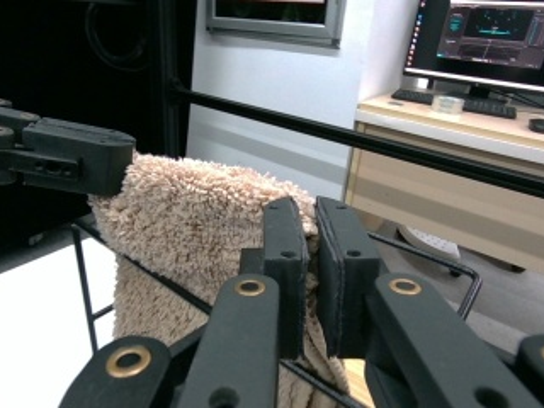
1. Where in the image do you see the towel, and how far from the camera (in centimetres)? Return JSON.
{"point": [192, 213], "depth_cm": 15}
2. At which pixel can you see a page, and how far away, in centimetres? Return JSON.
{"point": null, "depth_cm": null}
